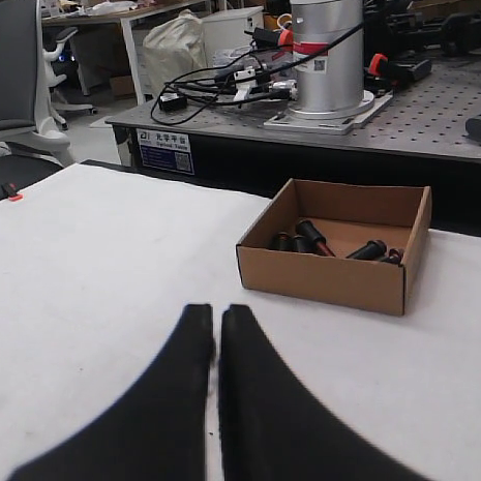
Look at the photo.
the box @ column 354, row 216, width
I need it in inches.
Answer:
The box @ column 354, row 216: about 6.2 in.
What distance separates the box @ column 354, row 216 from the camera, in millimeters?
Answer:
I'd estimate 566 mm.
